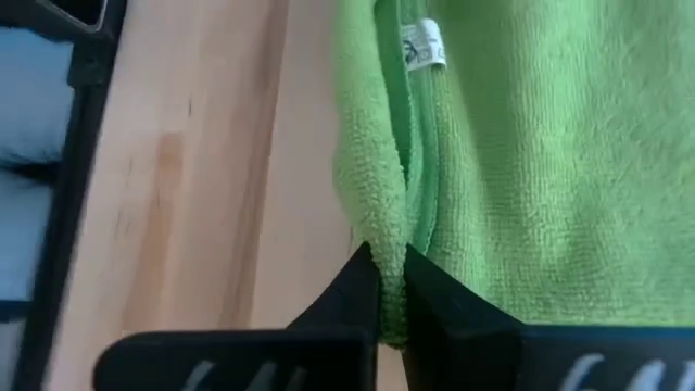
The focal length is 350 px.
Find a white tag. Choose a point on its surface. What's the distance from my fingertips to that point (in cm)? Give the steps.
Where the fingertips would meet: pixel (384, 256), depth ≈ 10.9 cm
White tag: pixel (421, 43), depth ≈ 13.6 cm
Ahead = object depth − fingertip depth = 13.6 − 10.9 = 2.7 cm
Right of the fingertips ≈ 1.7 cm
Down from the fingertips ≈ -7.7 cm
Straight-line distance = √(ahead² + right² + down²) = √(2.7² + 1.7² + (-7.7)²) = 8.3 cm
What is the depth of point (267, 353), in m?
0.036
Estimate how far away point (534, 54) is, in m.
0.128
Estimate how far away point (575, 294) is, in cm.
11.4
